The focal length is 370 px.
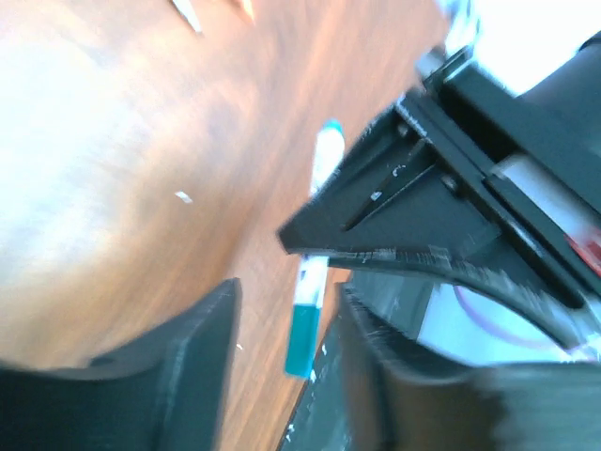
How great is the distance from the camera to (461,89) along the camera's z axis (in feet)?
0.39

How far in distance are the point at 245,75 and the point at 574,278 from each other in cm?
26.0

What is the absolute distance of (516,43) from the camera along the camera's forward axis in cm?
54.6

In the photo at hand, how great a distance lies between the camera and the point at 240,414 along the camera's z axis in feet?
0.84

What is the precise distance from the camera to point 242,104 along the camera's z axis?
0.925ft

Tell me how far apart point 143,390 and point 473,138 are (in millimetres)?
122

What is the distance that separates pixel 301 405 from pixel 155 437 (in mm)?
236

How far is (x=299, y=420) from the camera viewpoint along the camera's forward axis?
285 mm

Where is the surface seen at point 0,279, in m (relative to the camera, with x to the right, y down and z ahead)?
(-0.154, 0.026, 0.182)

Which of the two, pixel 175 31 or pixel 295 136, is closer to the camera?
pixel 175 31

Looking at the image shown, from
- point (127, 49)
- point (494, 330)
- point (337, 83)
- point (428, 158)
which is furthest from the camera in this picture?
point (494, 330)

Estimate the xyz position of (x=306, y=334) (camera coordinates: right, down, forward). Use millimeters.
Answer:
(0, 46, 157)

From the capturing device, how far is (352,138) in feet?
1.17

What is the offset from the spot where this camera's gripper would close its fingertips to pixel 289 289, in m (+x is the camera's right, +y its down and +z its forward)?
(-0.005, 0.025, 0.145)

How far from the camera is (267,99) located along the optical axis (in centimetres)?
29.7

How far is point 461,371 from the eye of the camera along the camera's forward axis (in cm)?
6.1

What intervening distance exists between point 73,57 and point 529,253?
251 millimetres

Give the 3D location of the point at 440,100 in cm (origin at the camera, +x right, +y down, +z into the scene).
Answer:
(4.8, -4.6, 13.1)

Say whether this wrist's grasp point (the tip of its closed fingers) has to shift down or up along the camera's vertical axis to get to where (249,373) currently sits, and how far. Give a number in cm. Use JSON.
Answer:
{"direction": "down", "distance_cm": 8.1}

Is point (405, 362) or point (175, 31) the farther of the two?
point (175, 31)

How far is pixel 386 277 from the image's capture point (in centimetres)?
36.1

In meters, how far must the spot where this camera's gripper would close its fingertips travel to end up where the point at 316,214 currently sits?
0.04

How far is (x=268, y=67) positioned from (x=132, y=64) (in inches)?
4.27

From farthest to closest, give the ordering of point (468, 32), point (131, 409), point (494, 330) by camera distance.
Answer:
point (468, 32) > point (494, 330) > point (131, 409)

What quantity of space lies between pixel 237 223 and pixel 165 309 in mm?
77

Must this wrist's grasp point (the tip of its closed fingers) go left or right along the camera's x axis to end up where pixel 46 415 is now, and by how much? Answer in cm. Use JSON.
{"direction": "left", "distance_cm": 2.6}

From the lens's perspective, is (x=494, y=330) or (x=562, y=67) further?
(x=494, y=330)
